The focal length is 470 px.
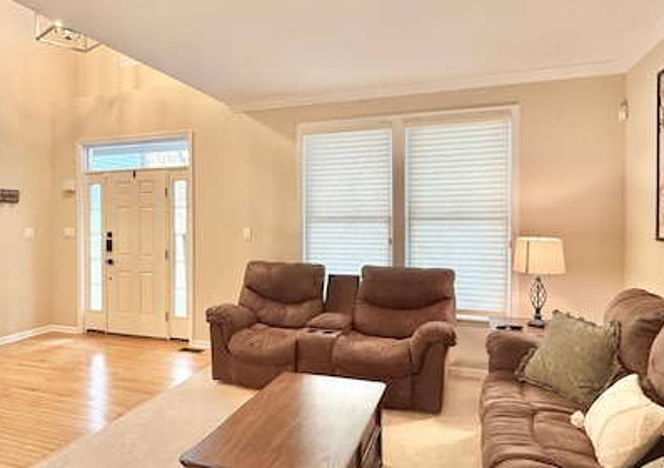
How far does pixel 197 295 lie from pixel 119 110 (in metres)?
2.34

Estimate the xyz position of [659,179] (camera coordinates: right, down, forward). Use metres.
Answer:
(2.01, -0.33, 3.02)

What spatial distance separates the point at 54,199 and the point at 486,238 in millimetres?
5000

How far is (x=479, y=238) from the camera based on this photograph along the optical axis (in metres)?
4.17

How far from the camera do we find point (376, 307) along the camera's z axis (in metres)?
3.91

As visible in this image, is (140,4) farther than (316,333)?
No

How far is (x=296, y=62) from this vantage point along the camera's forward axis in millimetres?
3650

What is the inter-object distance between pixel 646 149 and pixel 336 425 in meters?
2.88

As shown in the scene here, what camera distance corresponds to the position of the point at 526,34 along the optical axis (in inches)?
126

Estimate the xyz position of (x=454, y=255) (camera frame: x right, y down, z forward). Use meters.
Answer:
(1.08, 0.20, 4.23)

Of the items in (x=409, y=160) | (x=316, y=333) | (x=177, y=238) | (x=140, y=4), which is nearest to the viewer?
(x=140, y=4)

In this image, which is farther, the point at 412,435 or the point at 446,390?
the point at 446,390

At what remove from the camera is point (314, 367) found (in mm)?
3491

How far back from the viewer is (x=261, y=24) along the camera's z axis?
9.64ft

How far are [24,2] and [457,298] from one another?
3739mm

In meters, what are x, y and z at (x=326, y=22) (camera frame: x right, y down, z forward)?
(-0.04, -1.27, 2.92)

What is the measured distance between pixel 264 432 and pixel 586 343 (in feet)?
5.60

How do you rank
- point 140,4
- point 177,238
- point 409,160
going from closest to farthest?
point 140,4 → point 409,160 → point 177,238

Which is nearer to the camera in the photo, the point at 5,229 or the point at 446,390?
the point at 446,390

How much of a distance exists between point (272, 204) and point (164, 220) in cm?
141

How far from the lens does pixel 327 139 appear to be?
15.1 feet

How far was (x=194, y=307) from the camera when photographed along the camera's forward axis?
5.04 m

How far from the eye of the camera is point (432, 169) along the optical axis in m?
4.28
